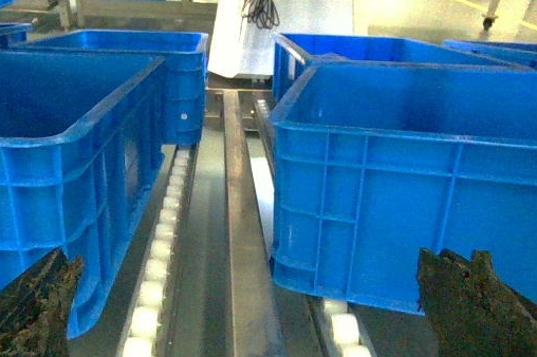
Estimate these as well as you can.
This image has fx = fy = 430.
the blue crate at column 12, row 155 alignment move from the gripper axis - 13.4 centimeters left; 5.5 centimeters down
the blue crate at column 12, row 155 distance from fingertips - 21.2 centimeters
